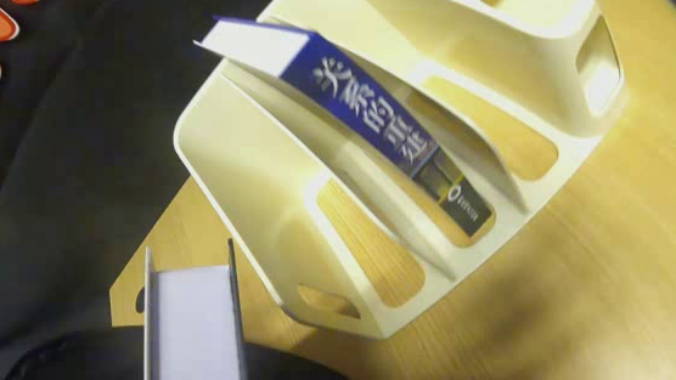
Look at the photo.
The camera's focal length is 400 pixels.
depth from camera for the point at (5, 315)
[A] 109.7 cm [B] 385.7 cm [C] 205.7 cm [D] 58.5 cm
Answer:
[D]
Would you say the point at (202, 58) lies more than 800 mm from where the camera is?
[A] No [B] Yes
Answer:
[A]
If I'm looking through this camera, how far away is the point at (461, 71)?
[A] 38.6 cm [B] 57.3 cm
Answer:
[A]
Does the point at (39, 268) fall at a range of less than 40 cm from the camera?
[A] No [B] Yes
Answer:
[A]
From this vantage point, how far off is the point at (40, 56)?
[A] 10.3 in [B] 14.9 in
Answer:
[B]
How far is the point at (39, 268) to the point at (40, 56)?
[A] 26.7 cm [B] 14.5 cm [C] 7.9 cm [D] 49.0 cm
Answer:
[D]
